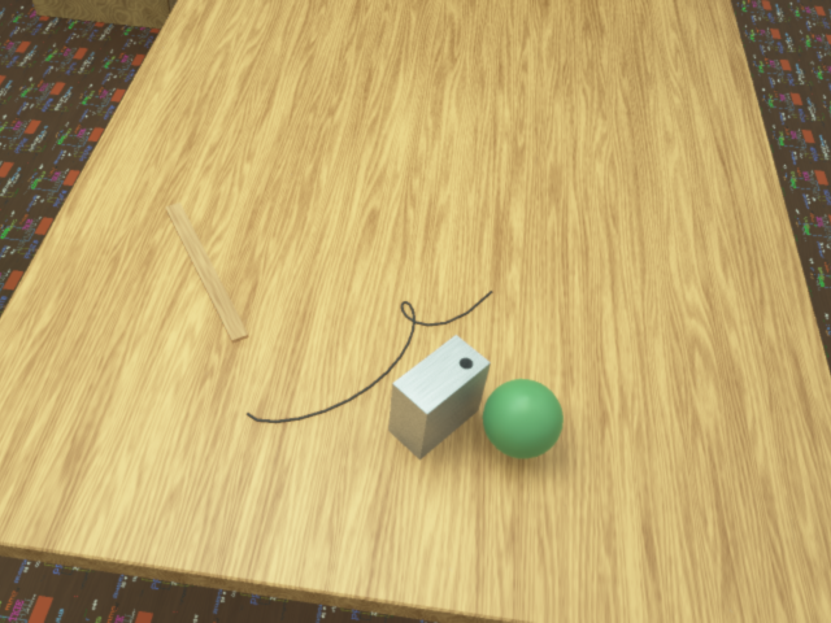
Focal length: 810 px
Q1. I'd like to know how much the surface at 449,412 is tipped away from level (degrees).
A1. ~90 degrees

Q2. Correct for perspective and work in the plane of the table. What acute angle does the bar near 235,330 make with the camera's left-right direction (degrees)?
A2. ~61 degrees

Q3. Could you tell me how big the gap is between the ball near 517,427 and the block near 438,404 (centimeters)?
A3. ~1 cm

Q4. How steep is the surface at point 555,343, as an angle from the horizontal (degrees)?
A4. ~0 degrees

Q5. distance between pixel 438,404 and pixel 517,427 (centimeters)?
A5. ~7 cm

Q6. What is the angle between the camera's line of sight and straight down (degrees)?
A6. ~40 degrees

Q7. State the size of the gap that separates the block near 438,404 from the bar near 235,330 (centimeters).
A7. ~18 cm

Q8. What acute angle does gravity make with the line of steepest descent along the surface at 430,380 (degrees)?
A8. ~90 degrees

